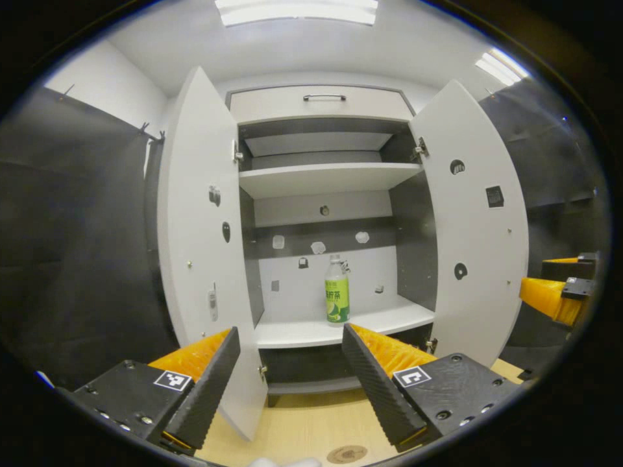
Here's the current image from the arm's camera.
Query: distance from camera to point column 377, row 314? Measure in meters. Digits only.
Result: 0.539
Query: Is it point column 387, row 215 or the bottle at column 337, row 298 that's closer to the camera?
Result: bottle at column 337, row 298
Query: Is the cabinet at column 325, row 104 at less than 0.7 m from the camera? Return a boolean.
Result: True
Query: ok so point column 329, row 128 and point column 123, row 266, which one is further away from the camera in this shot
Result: point column 123, row 266
